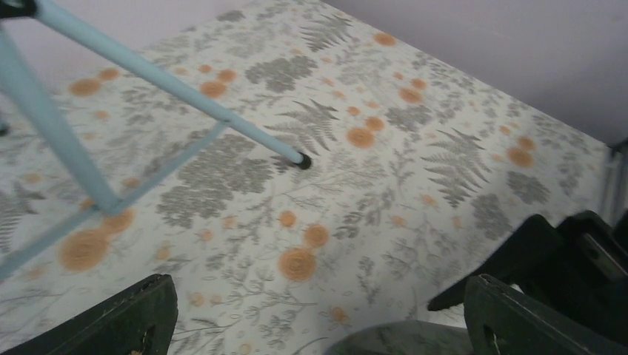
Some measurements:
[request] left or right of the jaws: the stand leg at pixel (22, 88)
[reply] left
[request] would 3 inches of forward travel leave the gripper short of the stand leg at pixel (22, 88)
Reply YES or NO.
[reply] YES
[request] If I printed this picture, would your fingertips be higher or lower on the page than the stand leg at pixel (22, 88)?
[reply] lower
